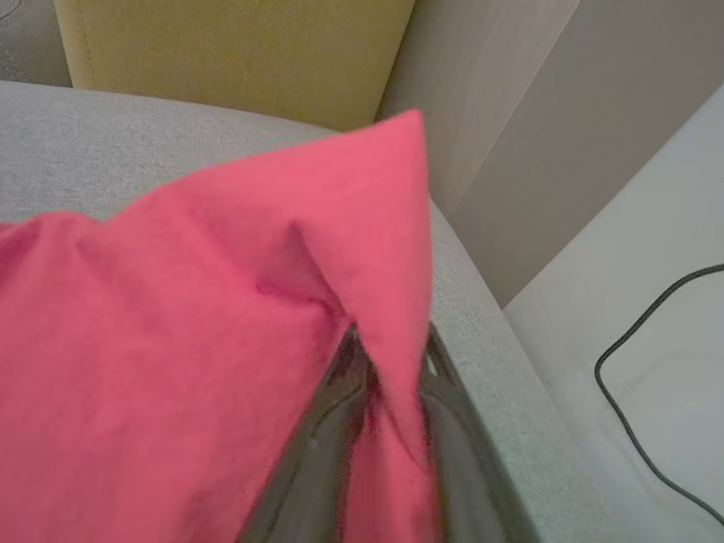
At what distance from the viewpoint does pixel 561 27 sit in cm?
26.4

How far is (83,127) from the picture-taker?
9.06 inches

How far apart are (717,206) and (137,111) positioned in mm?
461

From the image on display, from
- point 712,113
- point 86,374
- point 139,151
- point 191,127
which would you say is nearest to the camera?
point 86,374

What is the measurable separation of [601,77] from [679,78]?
7.2cm

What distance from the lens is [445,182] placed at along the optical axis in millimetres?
385

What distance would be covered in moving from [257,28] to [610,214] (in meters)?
0.383

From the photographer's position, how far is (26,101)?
23.3 cm

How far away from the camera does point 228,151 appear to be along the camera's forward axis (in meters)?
0.263

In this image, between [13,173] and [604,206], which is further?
[604,206]

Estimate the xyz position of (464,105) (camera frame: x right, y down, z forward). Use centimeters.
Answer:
(9.5, -15.4, 35.0)

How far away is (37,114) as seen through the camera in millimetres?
226

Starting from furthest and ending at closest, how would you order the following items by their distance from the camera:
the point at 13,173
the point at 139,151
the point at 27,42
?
the point at 27,42
the point at 139,151
the point at 13,173

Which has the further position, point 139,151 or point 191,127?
point 191,127

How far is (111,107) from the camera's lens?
0.838 ft

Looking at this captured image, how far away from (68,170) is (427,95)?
32.1 centimetres

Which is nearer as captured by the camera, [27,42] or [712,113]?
[712,113]

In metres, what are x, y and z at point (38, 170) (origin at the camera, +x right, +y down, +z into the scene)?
(-0.160, -0.050, 0.192)

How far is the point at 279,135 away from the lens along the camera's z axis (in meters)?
0.305

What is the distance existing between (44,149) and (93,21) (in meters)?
0.174

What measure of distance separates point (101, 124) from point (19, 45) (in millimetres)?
232

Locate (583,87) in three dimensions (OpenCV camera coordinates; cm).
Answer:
(17.2, -14.4, 28.7)

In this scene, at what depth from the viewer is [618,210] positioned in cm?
37.4
